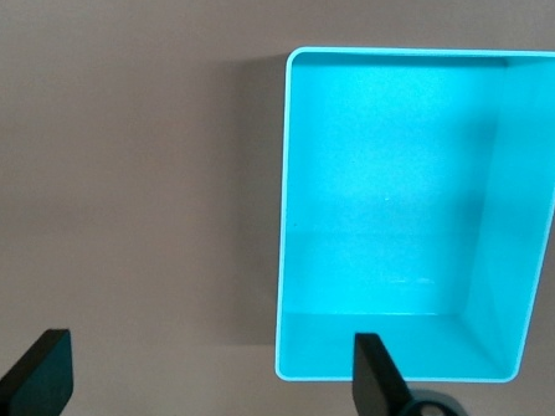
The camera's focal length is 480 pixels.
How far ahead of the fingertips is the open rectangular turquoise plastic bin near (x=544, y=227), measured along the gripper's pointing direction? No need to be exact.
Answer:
around 25cm
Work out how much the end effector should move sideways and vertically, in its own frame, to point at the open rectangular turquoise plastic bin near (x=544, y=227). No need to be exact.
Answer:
right 27cm, then down 2cm
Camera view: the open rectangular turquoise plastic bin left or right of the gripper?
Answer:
right
